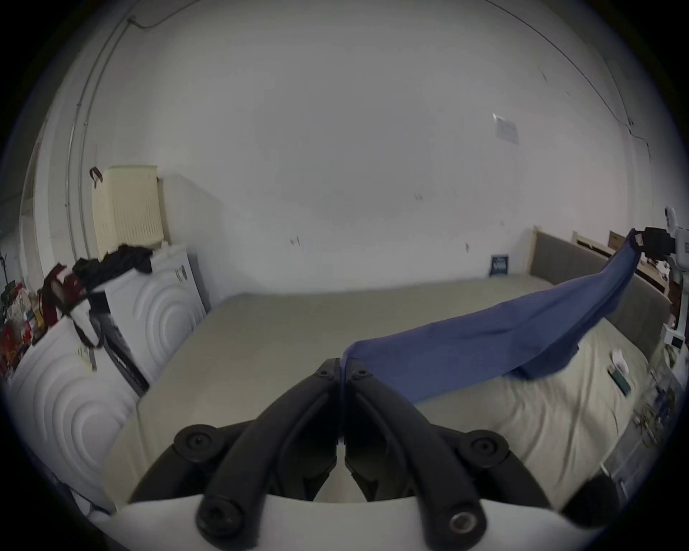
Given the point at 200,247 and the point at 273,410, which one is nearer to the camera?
the point at 273,410

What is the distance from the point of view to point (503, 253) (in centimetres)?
110.6

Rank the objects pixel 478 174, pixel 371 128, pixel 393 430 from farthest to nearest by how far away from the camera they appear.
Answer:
pixel 478 174, pixel 371 128, pixel 393 430

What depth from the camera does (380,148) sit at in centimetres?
86.2

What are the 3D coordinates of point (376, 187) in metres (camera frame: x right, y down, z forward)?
(0.157, -0.442, 0.937)

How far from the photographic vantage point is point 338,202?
956mm

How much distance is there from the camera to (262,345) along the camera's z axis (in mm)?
648

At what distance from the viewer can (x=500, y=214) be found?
1.006 m

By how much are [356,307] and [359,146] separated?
30.14 inches

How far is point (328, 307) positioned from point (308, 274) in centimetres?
28.2

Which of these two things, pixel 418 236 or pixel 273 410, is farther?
pixel 418 236

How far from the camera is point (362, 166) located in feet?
2.934

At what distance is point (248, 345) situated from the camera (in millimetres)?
644

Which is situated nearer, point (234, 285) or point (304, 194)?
point (304, 194)

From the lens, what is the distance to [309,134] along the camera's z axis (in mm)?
819

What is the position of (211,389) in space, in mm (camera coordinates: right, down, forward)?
(-388, 331, 450)

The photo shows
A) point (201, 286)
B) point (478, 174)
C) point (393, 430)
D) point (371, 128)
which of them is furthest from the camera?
point (201, 286)

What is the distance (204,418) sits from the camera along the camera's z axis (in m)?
0.357

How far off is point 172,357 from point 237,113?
1.168 m

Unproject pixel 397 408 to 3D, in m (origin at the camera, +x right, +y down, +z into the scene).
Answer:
(0.019, 0.049, 0.063)

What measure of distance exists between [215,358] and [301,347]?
0.312 meters

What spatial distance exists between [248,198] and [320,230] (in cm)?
41.3

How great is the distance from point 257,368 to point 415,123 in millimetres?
1264
